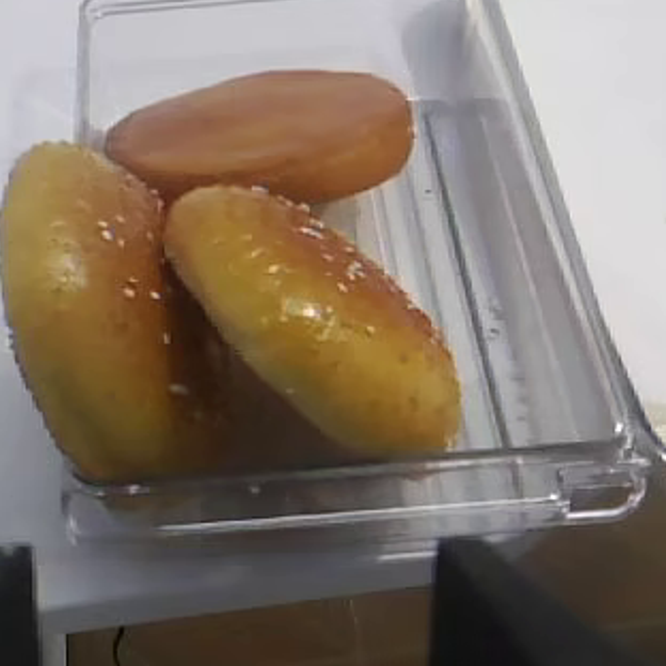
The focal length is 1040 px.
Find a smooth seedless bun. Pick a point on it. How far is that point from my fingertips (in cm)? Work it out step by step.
Where the fingertips would meet: at (228, 655), depth ≈ 12.1 cm
Smooth seedless bun: at (259, 131), depth ≈ 30.8 cm
Forward = object depth - fingertip depth = 30.8 - 12.1 = 18.7 cm
Right of the fingertips ≈ 1.1 cm
Down from the fingertips ≈ -11.1 cm
Straight-line distance = sqrt(forward^2 + right^2 + down^2) = sqrt(18.7^2 + 1.1^2 + (-11.1)^2) = 21.8 cm
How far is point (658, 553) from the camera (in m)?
1.165
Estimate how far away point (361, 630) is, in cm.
114.3
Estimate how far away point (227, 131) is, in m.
0.313
